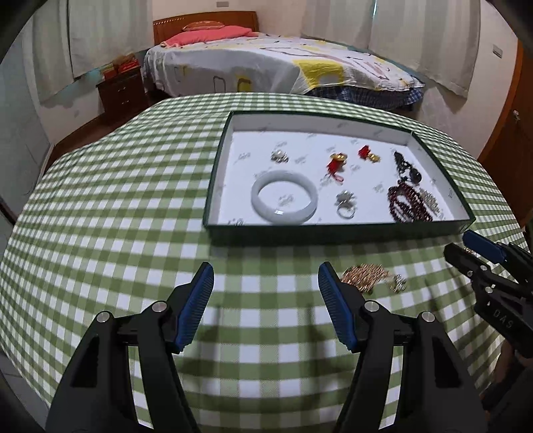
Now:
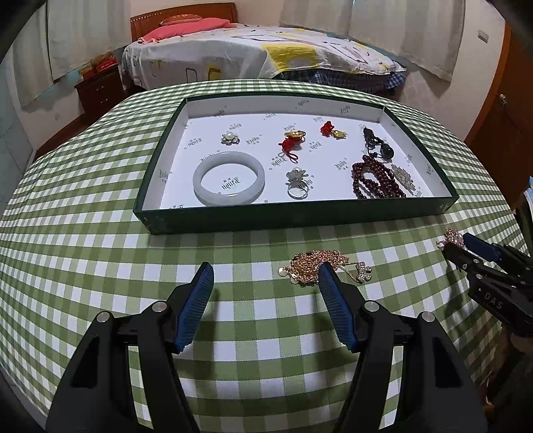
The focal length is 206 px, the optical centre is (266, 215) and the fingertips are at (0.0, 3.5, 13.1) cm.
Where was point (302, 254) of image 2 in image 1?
[353, 267]
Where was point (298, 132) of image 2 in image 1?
[341, 155]
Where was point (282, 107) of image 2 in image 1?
[322, 128]
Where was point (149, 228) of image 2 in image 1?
[212, 240]
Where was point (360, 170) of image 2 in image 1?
[395, 193]
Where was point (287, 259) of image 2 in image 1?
[341, 271]
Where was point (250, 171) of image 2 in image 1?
[302, 190]
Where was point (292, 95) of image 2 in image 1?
[332, 117]
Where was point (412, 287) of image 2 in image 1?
[436, 297]
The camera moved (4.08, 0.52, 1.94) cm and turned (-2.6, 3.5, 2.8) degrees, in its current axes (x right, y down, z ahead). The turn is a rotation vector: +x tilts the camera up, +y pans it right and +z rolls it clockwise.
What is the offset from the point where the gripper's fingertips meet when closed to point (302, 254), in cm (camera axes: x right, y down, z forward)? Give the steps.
Match in image 1: (353, 267)
Lens distortion: too large to triangulate
Estimated depth ≈ 15.3 cm
Right of the camera = (x − centre x) × depth ÷ focal length = (302 − 266) × 15.3 ÷ 206 = 2.7 cm
Down from the camera = (y − centre y) × depth ÷ focal length = (254 − 215) × 15.3 ÷ 206 = 2.9 cm
Offset = (right, down, depth) − fingertips = (2.7, 2.9, 15.3) − (0.0, 3.5, 13.1) = (2.7, -0.6, 2.2) cm
If I closed now, would that point be between the fingertips? no
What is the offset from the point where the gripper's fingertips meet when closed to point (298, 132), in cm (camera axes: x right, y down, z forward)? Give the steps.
Match in image 1: (341, 155)
Lens distortion: too large to triangulate
Estimated depth ≈ 22.5 cm
Right of the camera ≈ 3.7 cm
Down from the camera ≈ -9.6 cm
Offset = (right, down, depth) − fingertips = (3.7, -9.6, 22.5) − (0.0, 3.5, 13.1) = (3.7, -13.1, 9.4) cm
If I closed now, would that point be between the fingertips? no
